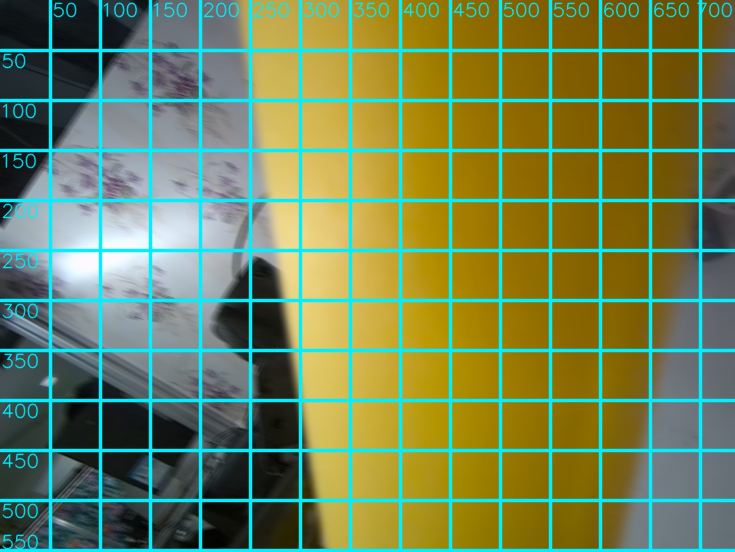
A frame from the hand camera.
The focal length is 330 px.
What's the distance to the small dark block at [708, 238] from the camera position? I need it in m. about 0.472 meters
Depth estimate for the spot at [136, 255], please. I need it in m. about 0.674 meters
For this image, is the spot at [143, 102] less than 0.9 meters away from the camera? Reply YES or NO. YES
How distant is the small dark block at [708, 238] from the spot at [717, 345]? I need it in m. about 0.173 meters
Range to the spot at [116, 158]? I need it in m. about 0.631 meters
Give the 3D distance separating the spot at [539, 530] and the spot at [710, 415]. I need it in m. about 0.531 meters
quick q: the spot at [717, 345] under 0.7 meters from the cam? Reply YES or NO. YES
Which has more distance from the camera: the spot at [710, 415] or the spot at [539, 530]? the spot at [710, 415]
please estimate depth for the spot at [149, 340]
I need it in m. about 0.713 meters
